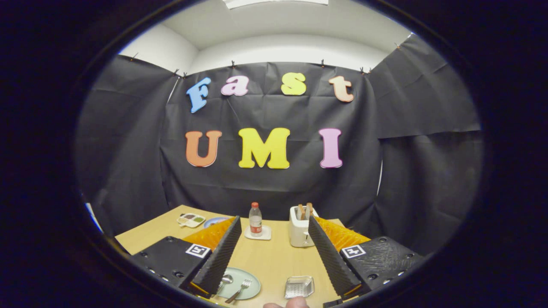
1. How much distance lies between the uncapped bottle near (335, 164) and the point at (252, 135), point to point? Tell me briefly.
I don't see any uncapped bottle in this image.
